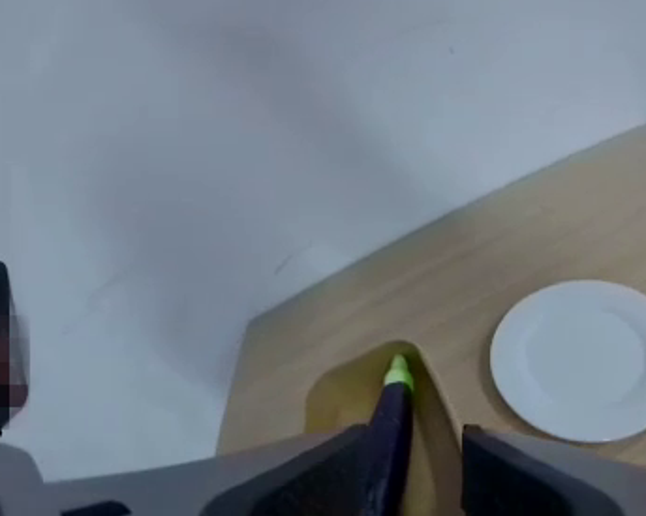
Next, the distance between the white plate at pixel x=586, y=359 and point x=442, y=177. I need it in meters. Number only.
0.376
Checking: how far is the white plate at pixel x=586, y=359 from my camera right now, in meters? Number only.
0.133
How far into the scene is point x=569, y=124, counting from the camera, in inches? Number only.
14.9
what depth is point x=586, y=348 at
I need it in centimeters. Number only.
13.8
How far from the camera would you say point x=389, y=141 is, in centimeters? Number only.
42.7
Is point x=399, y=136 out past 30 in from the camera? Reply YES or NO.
NO
